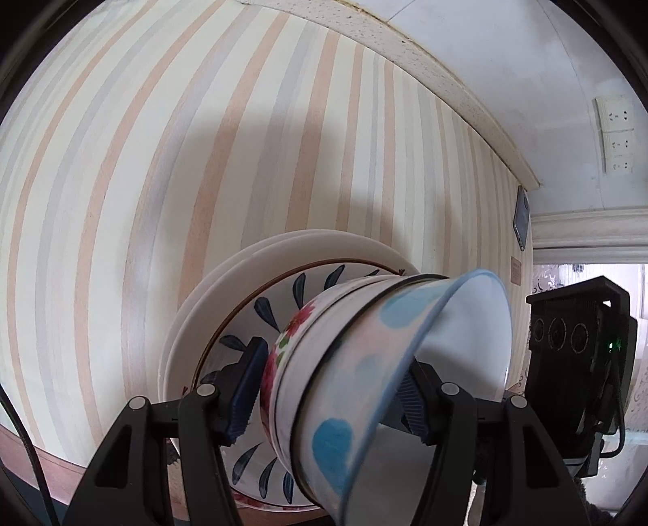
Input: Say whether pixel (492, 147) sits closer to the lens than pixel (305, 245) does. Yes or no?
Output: No
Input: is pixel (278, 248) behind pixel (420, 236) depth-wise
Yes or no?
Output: No
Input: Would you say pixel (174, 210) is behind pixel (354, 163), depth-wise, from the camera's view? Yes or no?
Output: No
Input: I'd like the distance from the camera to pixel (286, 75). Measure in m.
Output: 0.153 meters
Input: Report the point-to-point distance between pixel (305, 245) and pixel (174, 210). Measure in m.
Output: 0.082 meters
